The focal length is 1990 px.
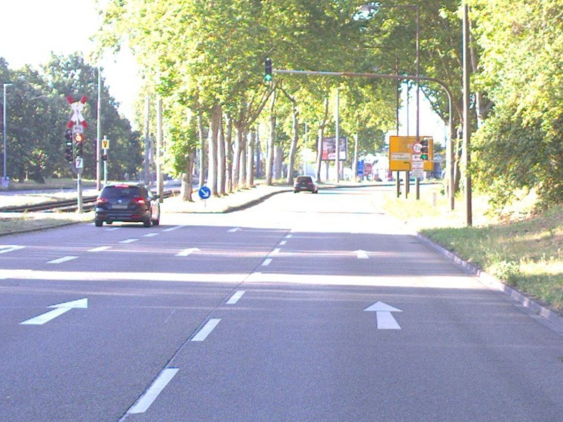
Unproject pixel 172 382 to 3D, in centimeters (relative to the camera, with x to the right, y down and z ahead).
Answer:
(-85, 132, 1551)

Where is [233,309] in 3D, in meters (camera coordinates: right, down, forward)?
(-0.58, 1.19, 24.23)

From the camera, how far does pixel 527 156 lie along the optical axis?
5778 centimetres

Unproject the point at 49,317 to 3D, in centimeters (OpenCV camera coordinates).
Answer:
(-260, 119, 2245)

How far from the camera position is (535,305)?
25.3 metres

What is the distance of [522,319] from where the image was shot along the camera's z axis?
22567mm

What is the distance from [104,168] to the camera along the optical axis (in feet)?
248

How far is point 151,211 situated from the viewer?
64.3 meters

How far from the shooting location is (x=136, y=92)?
247 ft

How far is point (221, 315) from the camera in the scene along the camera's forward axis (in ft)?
75.6

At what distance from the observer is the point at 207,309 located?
24123mm

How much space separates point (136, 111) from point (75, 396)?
6160cm

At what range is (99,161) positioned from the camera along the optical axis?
247 feet
